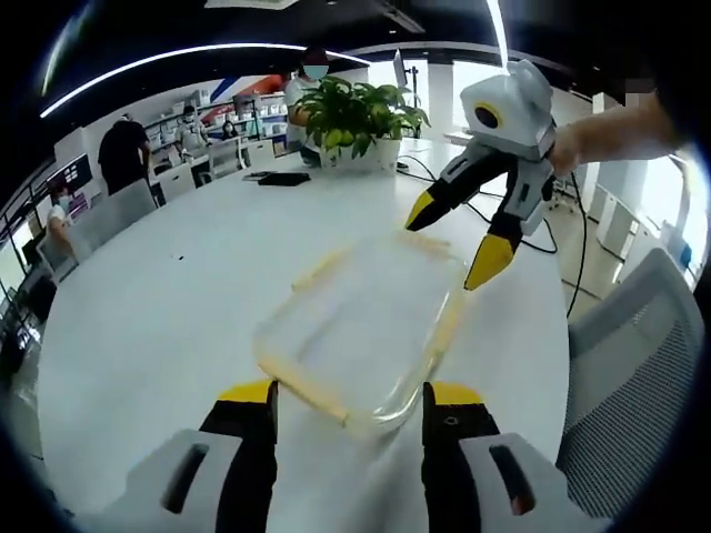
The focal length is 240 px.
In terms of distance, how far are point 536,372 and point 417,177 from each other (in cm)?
62.4

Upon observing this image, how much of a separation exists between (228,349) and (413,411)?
18.3 centimetres

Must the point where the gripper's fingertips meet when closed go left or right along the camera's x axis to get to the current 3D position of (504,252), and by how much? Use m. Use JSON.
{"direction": "right", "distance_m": 0.113}

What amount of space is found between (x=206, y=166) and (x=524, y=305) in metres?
3.340

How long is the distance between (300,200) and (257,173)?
0.433m

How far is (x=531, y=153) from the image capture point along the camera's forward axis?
0.410 ft

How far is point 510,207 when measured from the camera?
144mm

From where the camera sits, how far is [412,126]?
0.603 meters

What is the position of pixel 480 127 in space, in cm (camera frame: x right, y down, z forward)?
(11.0, -12.6, 14.8)

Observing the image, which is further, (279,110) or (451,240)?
(279,110)

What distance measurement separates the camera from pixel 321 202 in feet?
1.627

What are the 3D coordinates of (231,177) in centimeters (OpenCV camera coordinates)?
(-51.0, -41.8, 84.5)

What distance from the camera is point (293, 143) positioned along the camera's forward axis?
54.57 inches

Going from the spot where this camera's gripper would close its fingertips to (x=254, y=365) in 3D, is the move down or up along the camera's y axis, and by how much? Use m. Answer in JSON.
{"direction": "down", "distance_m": 0.034}

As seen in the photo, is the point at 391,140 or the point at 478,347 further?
the point at 391,140

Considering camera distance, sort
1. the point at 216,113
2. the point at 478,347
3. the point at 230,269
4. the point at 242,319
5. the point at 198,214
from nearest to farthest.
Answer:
the point at 478,347 → the point at 242,319 → the point at 230,269 → the point at 198,214 → the point at 216,113

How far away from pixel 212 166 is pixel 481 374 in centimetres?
330.3

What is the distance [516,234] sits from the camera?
0.140 m

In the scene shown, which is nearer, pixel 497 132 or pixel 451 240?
pixel 497 132

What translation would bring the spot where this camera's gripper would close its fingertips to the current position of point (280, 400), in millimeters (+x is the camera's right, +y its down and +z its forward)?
(-56, 52, 43)

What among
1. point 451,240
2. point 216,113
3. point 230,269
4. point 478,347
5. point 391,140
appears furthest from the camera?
point 216,113

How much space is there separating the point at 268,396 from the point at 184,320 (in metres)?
0.226

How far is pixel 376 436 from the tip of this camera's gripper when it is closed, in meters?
0.075

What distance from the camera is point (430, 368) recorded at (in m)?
0.184

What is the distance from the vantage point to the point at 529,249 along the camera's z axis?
0.336m

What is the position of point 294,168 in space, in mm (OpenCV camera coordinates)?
(-214, -406, 809)

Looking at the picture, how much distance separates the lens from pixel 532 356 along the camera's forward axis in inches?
7.05
